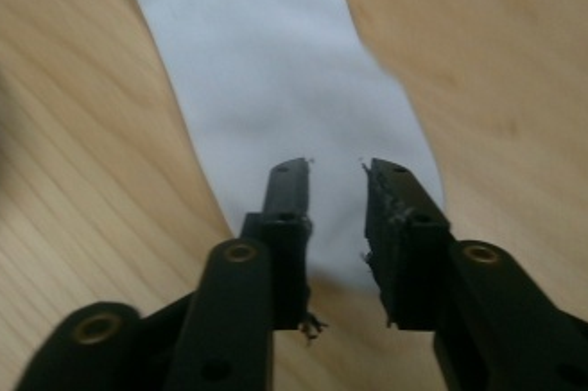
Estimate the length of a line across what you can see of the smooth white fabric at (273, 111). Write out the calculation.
Actual span ≈ 8.4 cm
Edge pixels: (193, 146), (377, 66)
Apparent span = √((377 - 193)² + (146 - 66)²) = 201 px
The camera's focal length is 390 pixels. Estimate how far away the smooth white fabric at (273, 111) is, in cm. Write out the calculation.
Distance from the camera = focal length × actual span / apparent span = 390 × 8.4 / 201 = 16.3 cm
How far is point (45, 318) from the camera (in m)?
0.126
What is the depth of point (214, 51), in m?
0.161
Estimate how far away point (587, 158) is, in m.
0.167
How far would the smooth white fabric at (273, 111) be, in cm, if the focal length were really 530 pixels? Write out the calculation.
Distance from the camera = focal length × actual span / apparent span = 530 × 8.4 / 201 = 22.1 cm
